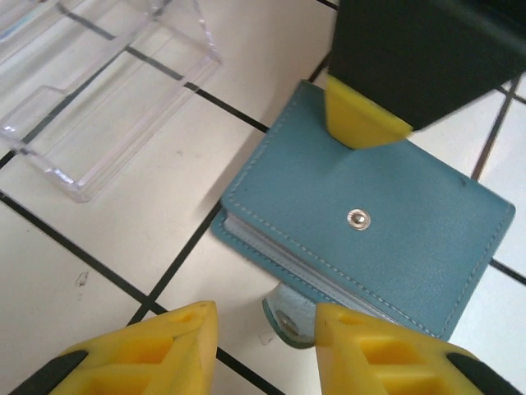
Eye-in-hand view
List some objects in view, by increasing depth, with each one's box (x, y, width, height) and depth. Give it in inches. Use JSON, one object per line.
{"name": "teal leather card wallet", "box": [212, 81, 302, 258], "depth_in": 5.3}
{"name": "clear plastic holder", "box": [0, 0, 220, 202], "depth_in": 6.7}

